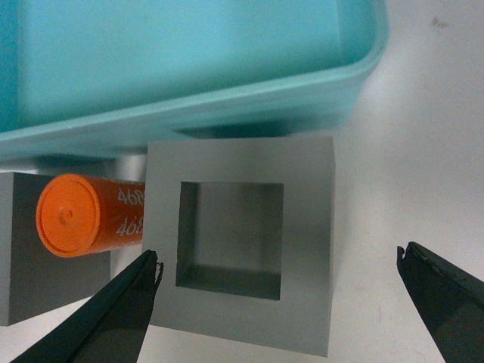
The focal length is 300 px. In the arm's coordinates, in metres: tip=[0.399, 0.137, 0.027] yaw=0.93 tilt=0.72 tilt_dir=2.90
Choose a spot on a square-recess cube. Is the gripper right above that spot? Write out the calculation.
Square-recess cube: at (310, 197)
Where the gripper would land: (282, 246)
Error right in the picture ≈ 0.012 m
Error up in the picture ≈ 0.021 m
Picture right, in the arm's axes = (cos(yaw), sin(yaw)) = (cos(0.93), sin(0.93)) = (0.598, 0.802)
Picture up, in the arm's axes = (-sin(yaw), cos(yaw)) = (-0.802, 0.598)
Move = error right × picture right + error up × picture up = 0.012 × (0.598, 0.802) + 0.021 × (-0.802, 0.598) = (-0.010, 0.022) m
Target = tip + move = (0.399, 0.137) + (-0.010, 0.022) = (0.389, 0.159) m
Length of the move = √((-0.010)² + 0.022²) = 0.024 m
Lined up (within 0.02 m)? 0.024 ≥ 0.02, so no
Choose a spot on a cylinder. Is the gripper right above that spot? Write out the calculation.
Cylinder: at (76, 215)
Where the gripper would land: (282, 246)
Error right in the picture ≈ -0.114 m
Error up in the picture ≈ 0.012 m
Picture right, in the arm's axes = (cos(yaw), sin(yaw)) = (cos(0.93), sin(0.93)) = (0.598, 0.802)
Picture up, in the arm's axes = (-sin(yaw), cos(yaw)) = (-0.802, 0.598)
Move = error right × picture right + error up × picture up = -0.114 × (0.598, 0.802) + 0.012 × (-0.802, 0.598) = (-0.078, -0.084) m
Target = tip + move = (0.399, 0.137) + (-0.078, -0.084) = (0.321, 0.053) m
Length of the move = √((-0.078)² + (-0.084)²) = 0.115 m
Lined up (within 0.02 m)? 0.115 ≥ 0.02, so no
